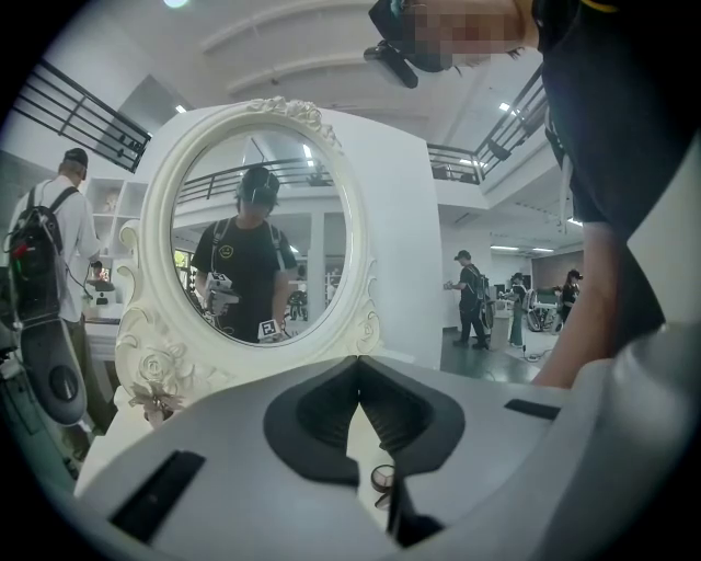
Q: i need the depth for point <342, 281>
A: 492 millimetres.
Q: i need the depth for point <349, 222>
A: 521 millimetres.
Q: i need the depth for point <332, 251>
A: 488 millimetres.
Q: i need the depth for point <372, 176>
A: 823 millimetres.
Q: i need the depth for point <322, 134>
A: 398 millimetres.
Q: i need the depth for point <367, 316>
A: 521 millimetres.
